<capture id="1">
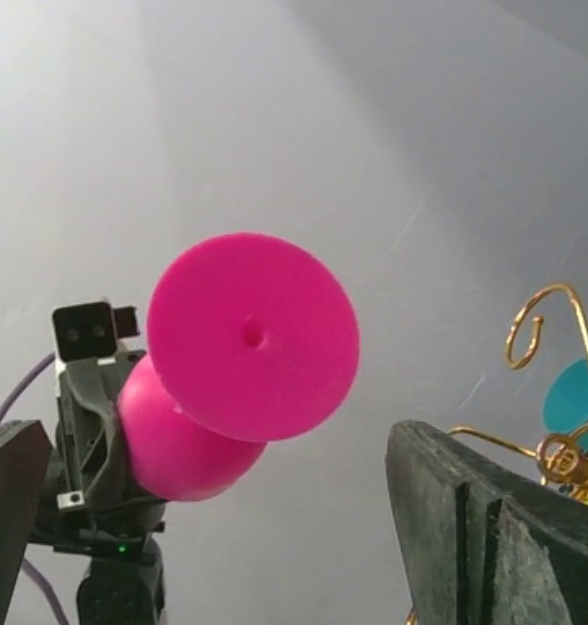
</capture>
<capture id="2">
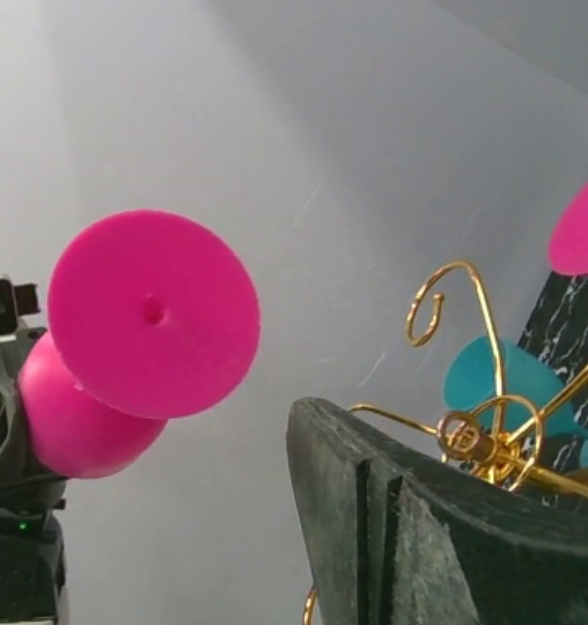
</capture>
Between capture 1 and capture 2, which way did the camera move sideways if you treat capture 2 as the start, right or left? left
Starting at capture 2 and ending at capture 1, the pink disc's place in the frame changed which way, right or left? right
